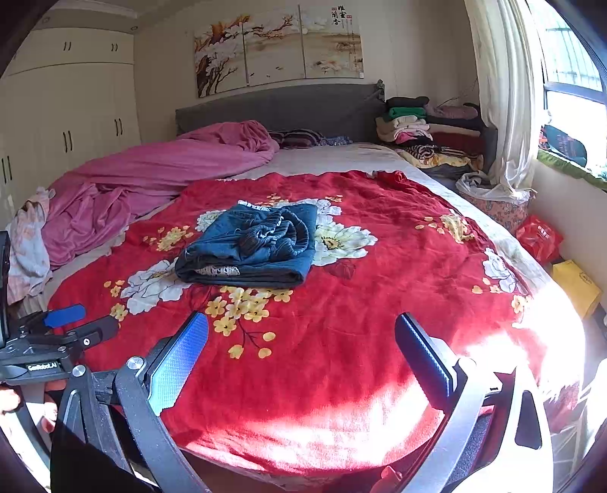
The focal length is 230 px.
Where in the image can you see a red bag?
(538, 236)

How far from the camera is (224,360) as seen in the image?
20.6 centimetres

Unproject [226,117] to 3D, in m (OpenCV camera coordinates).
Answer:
(-0.747, -1.317, 1.977)

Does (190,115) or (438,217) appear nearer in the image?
(438,217)

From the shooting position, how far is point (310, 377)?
0.609 feet

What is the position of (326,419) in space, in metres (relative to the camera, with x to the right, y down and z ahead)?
(0.021, 0.142, 0.155)

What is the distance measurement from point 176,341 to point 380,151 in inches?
61.06

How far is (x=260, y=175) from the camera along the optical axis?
0.952m

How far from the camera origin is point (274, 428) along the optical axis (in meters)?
0.154

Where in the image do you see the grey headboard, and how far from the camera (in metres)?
(285, 106), 1.897 metres

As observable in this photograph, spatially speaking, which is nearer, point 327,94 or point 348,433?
point 348,433

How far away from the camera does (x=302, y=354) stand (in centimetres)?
20.7

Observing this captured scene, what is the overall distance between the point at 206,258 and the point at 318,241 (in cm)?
18.5

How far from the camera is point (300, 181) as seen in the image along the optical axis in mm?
724

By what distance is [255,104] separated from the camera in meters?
1.923

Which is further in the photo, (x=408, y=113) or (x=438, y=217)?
(x=408, y=113)

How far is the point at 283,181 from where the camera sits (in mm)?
756

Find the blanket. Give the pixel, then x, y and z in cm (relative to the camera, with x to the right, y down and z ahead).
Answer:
(360, 341), at (5.8, 8.9, 20.8)

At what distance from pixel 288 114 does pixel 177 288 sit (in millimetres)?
2083

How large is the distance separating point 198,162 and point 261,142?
481 millimetres
